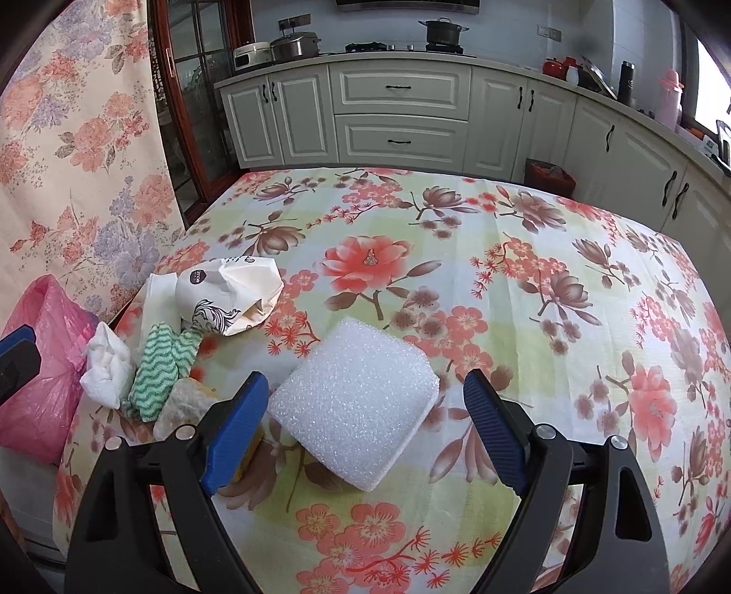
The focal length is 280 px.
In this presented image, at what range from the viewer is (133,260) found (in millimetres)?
460

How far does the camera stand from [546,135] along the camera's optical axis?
1094 millimetres

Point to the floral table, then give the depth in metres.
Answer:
[503, 283], 0.220 metres

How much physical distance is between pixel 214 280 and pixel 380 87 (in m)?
1.50

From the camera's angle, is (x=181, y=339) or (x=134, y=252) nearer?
(x=181, y=339)

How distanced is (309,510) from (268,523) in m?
0.03

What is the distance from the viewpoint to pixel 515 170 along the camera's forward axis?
1325mm

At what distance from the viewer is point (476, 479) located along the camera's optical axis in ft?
0.42

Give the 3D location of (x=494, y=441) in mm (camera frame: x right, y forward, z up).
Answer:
(43, 81, -48)

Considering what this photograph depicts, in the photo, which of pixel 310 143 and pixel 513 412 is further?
pixel 310 143

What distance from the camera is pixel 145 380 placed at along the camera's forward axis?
14.3cm

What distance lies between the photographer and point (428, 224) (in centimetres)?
27.6

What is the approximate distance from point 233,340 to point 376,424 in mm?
144

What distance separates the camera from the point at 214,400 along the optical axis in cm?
14.0

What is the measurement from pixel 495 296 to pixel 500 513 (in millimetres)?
162

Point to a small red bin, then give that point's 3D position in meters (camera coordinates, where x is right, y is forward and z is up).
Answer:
(548, 176), at (0.895, 1.077, 0.618)

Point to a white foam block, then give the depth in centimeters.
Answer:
(357, 402), 11.5 centimeters

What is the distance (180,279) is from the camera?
176 mm

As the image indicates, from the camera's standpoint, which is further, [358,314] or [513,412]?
[358,314]

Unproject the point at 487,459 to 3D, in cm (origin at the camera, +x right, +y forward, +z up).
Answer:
(7.0, 13.5, -9.2)
